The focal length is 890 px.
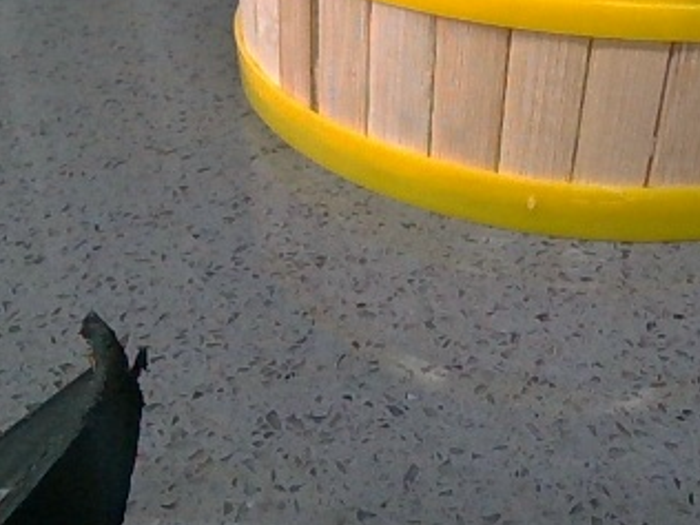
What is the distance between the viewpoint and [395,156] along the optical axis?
0.724 feet

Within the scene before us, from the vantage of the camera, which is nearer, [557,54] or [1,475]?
[1,475]

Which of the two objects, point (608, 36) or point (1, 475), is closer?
point (1, 475)

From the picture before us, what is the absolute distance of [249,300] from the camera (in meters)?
0.198

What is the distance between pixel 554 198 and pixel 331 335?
0.064 metres

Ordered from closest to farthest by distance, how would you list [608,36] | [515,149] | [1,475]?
1. [1,475]
2. [608,36]
3. [515,149]

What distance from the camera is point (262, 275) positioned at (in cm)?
20.5

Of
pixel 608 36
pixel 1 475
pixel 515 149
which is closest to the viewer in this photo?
pixel 1 475

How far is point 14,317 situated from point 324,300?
0.065 metres

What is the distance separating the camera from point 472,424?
0.168 metres

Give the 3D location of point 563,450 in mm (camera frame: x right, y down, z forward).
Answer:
(39, 34, 163)

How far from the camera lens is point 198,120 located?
0.266 meters

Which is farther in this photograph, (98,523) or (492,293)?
(492,293)

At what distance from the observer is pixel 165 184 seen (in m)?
0.237

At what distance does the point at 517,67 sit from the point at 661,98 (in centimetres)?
3.3

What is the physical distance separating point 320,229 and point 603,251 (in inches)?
2.74

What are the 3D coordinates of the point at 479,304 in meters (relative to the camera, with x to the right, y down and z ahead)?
(0.029, 0.009, 0.196)

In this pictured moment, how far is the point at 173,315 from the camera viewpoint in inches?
7.63

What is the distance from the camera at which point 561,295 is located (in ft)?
0.650

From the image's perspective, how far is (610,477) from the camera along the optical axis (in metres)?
0.157

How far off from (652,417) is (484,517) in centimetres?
4.1

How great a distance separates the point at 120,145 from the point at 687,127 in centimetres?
15.3

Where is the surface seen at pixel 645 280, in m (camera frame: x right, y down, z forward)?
(0.069, 0.004, 0.203)
